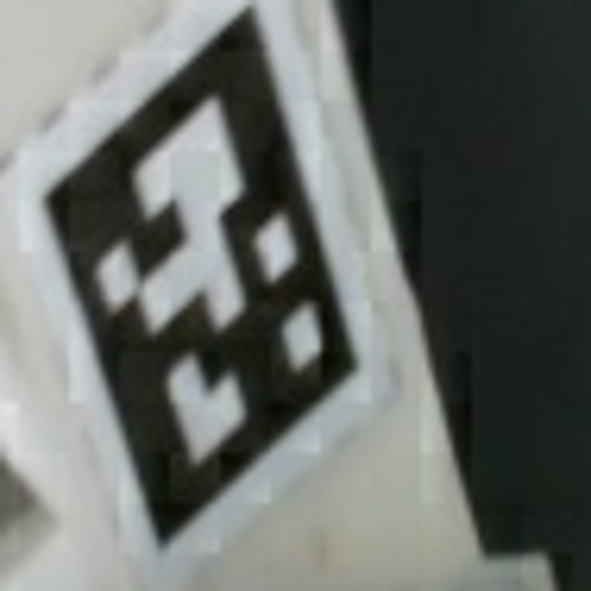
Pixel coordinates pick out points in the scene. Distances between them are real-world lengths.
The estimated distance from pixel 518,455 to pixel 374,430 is 9.4cm.
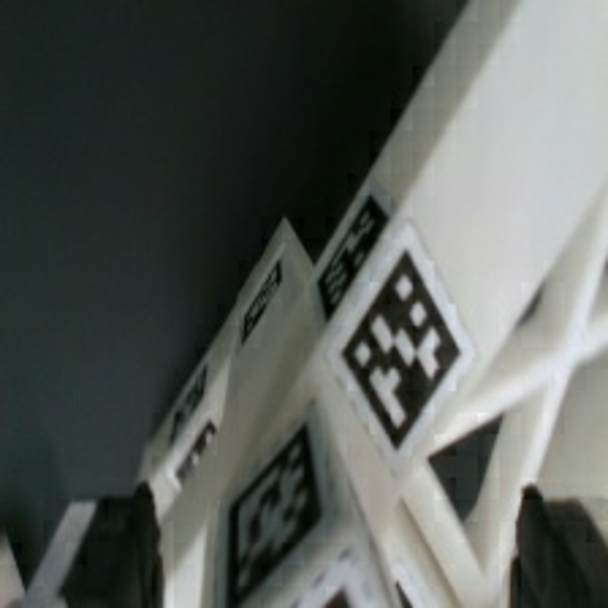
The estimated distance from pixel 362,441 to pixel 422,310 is 2.2cm.
